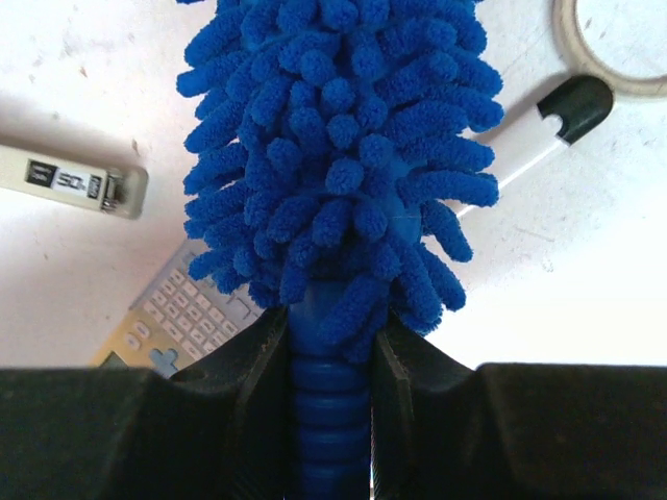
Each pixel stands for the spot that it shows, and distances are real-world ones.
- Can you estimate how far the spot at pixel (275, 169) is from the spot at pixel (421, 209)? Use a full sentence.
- The straight-line distance between the spot at pixel (421, 209) and the spot at pixel (275, 169) is 4.4cm.
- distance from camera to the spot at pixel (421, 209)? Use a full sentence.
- The estimated depth of the spot at pixel (421, 209) from the camera is 11.9cm.
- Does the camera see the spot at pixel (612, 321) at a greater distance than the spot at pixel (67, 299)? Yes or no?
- no
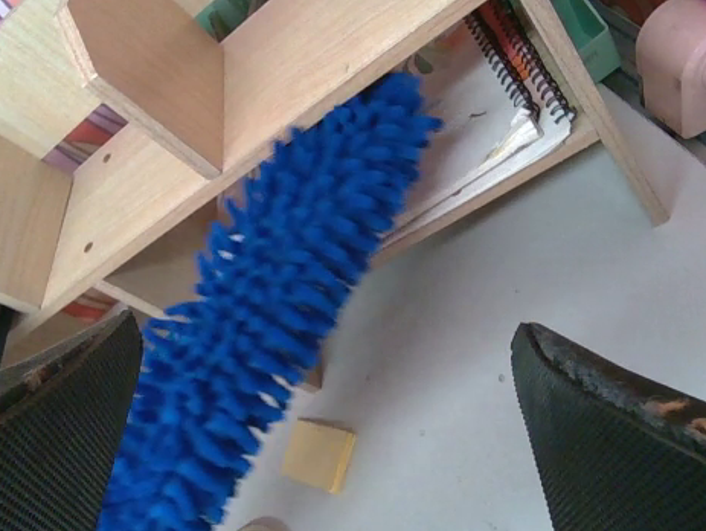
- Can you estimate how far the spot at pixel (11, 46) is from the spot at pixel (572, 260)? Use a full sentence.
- The straight-line distance between the spot at pixel (572, 260) and the spot at pixel (11, 46) is 43.8cm.
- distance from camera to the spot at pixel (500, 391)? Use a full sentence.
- The estimated depth of the spot at pixel (500, 391) from the camera is 45.7cm.
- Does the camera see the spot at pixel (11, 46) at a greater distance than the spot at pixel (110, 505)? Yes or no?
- yes
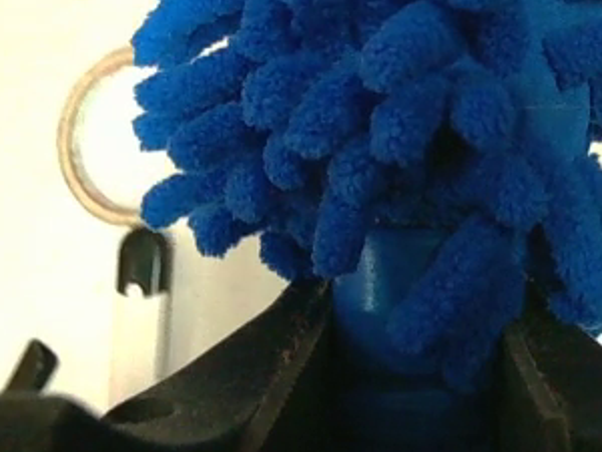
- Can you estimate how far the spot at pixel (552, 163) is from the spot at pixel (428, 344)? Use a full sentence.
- The straight-line distance between the spot at pixel (428, 344) and the spot at pixel (552, 163) is 2.9cm.
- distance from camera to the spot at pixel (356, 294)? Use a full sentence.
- The estimated depth of the spot at pixel (356, 294) from the camera is 10.7cm.
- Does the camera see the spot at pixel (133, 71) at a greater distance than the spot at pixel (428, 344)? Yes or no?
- yes
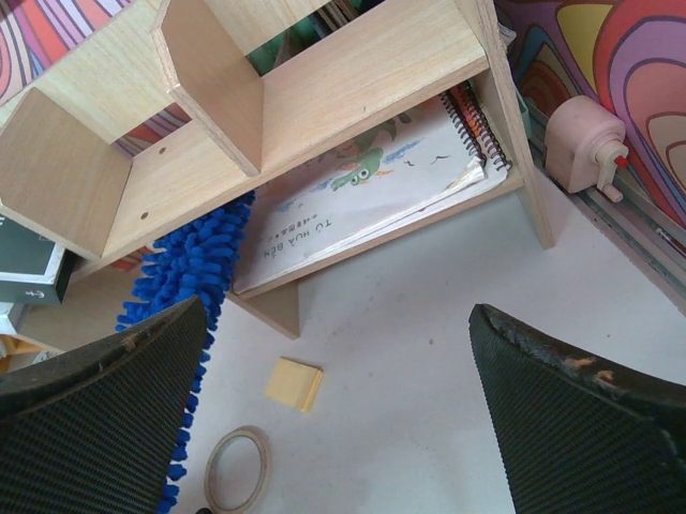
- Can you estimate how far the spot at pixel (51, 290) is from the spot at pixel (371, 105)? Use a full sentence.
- The straight-line distance between the spot at pixel (371, 105) and the spot at pixel (51, 290) is 31.2cm.
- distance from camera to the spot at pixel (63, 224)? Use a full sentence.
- The estimated depth of the spot at pixel (63, 224) from the camera is 37.4cm.
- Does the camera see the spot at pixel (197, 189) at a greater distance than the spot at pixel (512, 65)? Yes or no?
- no
